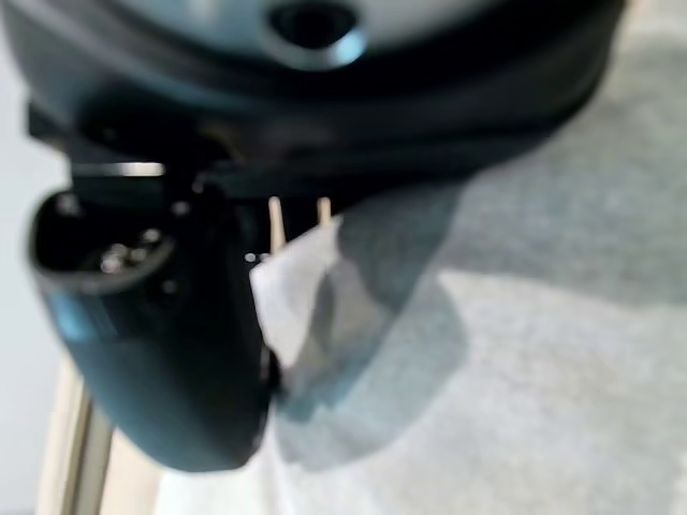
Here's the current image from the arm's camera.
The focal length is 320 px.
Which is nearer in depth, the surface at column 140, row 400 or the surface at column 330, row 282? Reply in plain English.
In the comparison between the surface at column 140, row 400 and the surface at column 330, row 282, the closer to the camera is the surface at column 140, row 400.
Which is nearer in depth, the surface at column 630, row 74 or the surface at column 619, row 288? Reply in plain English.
In the comparison between the surface at column 630, row 74 and the surface at column 619, row 288, the closer to the camera is the surface at column 619, row 288.
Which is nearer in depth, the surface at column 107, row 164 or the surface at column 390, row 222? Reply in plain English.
In the comparison between the surface at column 107, row 164 and the surface at column 390, row 222, the closer to the camera is the surface at column 107, row 164.
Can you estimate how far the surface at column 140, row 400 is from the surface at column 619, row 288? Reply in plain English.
A straight line from the surface at column 619, row 288 to the surface at column 140, row 400 would be 11.5 centimeters long.
